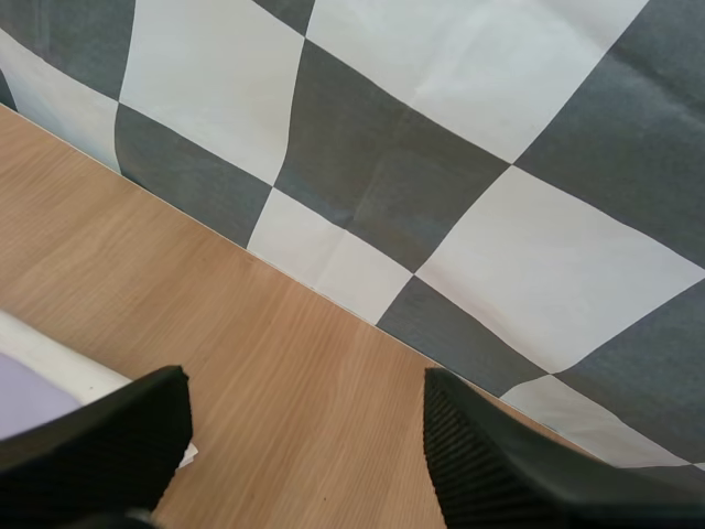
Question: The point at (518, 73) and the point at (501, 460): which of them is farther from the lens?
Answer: The point at (518, 73) sits farther back.

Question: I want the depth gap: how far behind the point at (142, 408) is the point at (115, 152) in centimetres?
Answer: 32.4 centimeters more distance.

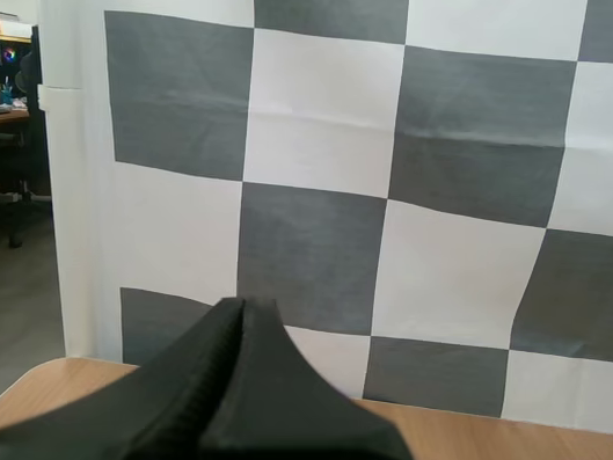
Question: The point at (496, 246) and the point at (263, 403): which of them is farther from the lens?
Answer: The point at (496, 246) sits farther back.

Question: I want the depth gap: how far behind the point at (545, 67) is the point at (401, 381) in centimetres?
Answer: 10.8 centimeters more distance.

